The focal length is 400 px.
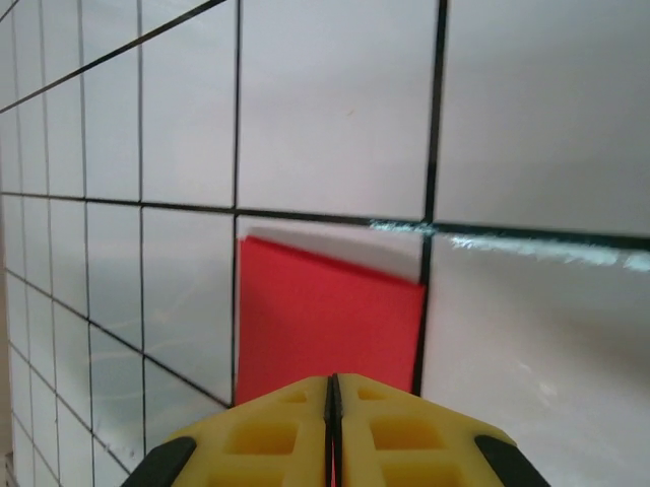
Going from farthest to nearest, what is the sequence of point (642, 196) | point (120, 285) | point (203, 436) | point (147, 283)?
point (120, 285)
point (147, 283)
point (642, 196)
point (203, 436)

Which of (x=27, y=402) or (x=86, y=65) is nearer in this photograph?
(x=86, y=65)

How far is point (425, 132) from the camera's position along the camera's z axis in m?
0.124

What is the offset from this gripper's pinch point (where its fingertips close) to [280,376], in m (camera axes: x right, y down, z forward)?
(-0.021, 0.022, 0.083)

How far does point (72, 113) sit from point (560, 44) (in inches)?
14.07

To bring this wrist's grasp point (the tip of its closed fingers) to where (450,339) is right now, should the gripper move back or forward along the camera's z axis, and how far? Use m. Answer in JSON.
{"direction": "forward", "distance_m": 0.030}

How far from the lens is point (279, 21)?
6.42 inches

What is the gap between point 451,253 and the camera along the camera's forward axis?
121 millimetres

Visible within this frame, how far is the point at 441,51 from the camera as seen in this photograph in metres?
0.119

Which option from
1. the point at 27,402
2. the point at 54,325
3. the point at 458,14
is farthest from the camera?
the point at 27,402

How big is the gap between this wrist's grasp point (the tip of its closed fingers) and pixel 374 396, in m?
0.017

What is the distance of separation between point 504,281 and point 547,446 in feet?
0.149

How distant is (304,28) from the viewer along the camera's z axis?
155 mm

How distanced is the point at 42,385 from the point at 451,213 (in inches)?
20.00

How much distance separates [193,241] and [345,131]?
113mm

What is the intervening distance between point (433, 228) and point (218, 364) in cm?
13.9

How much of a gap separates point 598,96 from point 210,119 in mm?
163

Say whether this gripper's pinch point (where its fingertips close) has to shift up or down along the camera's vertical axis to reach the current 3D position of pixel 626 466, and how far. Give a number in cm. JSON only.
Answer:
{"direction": "down", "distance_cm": 1.8}

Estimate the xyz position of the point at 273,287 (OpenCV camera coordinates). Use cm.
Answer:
(-2.2, 1.7, 17.4)

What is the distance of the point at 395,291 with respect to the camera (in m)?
0.133

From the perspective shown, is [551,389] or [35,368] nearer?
[551,389]

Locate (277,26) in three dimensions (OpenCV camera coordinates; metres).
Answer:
(-0.019, -0.091, 0.164)

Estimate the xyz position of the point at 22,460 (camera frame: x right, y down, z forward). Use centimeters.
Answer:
(-40.3, 28.4, 53.1)

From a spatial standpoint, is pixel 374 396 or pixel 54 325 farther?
pixel 54 325

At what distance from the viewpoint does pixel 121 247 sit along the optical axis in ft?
0.917

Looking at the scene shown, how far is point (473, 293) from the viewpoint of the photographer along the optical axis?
11.8 cm

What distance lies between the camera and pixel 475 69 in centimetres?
11.3
